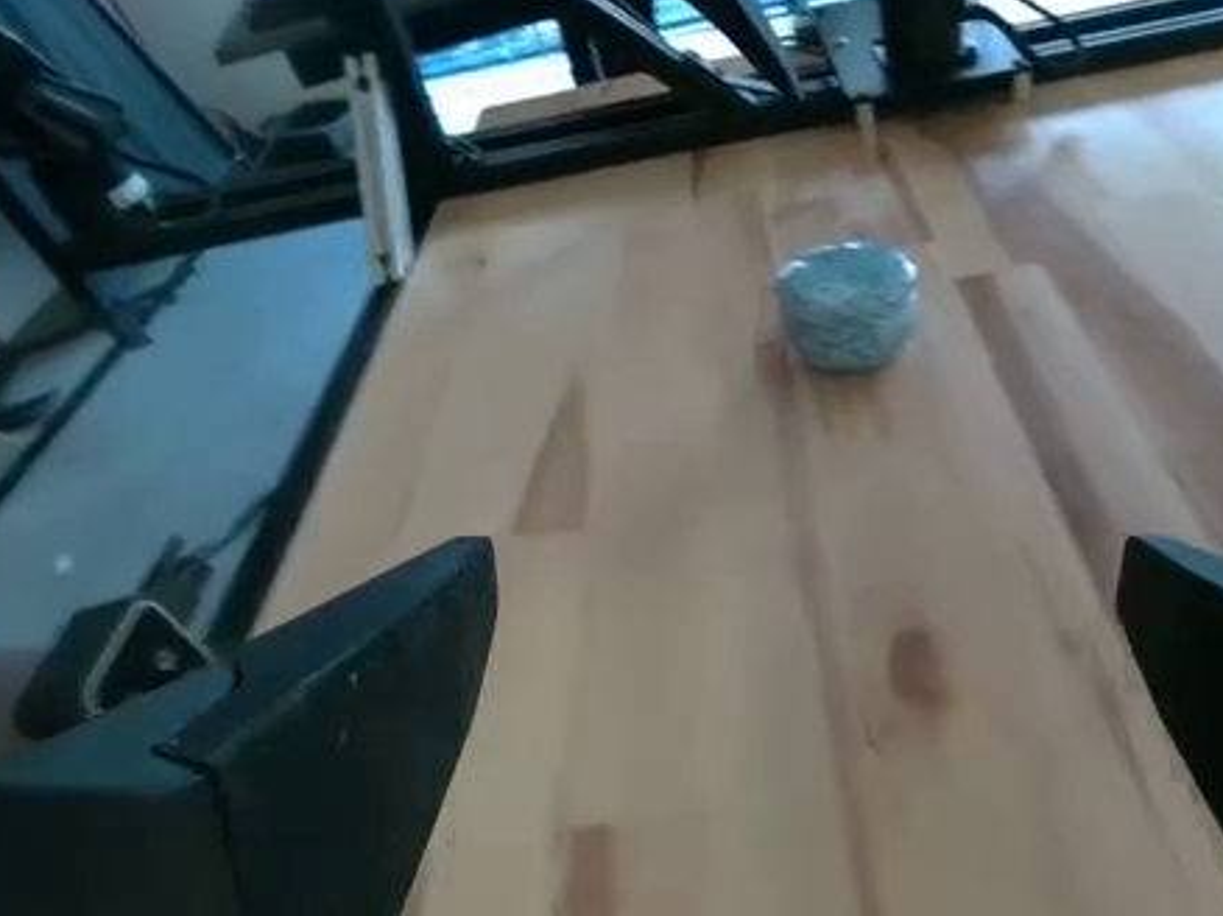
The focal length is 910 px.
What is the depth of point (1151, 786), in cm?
24.7
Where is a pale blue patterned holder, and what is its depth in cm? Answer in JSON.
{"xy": [850, 283], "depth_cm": 40.0}
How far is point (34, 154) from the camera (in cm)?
63.3
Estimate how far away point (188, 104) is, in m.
3.49
